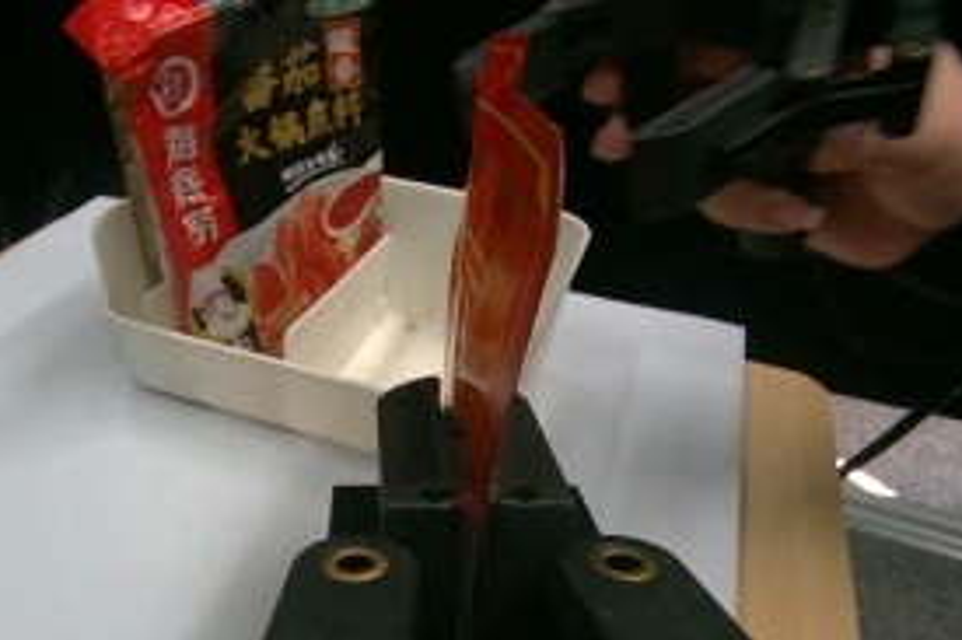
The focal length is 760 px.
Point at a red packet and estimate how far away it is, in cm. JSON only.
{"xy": [512, 222], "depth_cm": 7.9}
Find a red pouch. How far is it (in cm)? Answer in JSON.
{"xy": [246, 134], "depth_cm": 35.5}
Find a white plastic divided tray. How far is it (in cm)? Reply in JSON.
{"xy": [365, 340], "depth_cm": 45.6}
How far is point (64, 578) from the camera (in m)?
0.321
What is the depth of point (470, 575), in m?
0.080
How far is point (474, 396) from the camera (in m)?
0.090
